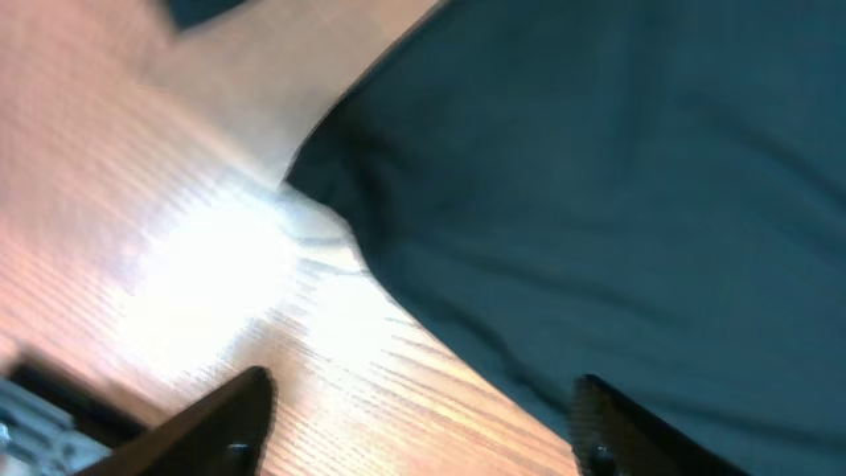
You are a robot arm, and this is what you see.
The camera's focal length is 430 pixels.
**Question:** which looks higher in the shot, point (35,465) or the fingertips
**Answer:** the fingertips

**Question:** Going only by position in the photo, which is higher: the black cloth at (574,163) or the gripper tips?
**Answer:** the black cloth at (574,163)

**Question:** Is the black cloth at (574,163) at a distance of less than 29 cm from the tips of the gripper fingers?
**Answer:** yes

